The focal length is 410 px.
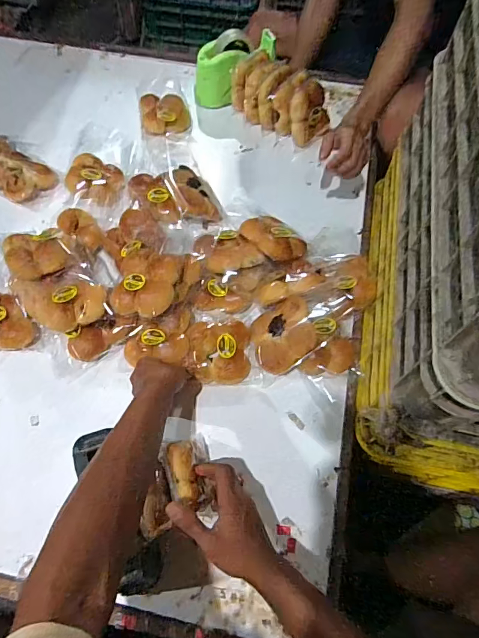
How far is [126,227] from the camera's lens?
2.492 ft

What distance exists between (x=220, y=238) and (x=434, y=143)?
13.93 inches

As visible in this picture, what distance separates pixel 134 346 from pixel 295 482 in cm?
33.4

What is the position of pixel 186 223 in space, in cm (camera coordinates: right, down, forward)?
(-10.0, -17.5, 77.9)

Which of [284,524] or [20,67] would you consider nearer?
[284,524]

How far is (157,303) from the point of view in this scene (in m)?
0.66

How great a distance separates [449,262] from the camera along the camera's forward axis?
471 millimetres

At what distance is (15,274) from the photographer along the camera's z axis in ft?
2.04

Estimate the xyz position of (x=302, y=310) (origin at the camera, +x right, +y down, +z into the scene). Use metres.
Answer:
(0.099, -0.010, 0.657)

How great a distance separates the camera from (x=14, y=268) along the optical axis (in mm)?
620

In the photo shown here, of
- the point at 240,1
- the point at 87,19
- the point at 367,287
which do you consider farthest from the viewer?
the point at 87,19

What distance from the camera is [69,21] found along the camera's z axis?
5.381 ft

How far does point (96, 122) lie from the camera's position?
3.097 feet

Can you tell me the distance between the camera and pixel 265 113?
94.8 centimetres

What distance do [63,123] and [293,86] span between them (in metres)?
0.51

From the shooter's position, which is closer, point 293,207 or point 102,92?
point 293,207

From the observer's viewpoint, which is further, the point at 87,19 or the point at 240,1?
the point at 87,19

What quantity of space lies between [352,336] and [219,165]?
0.48m

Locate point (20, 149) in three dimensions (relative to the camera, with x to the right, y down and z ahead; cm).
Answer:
(-47.3, -36.2, 89.6)

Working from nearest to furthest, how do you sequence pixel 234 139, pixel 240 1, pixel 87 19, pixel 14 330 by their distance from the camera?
pixel 14 330 < pixel 234 139 < pixel 240 1 < pixel 87 19

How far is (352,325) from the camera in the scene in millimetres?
743

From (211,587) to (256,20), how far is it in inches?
52.54

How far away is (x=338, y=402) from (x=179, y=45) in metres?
1.52
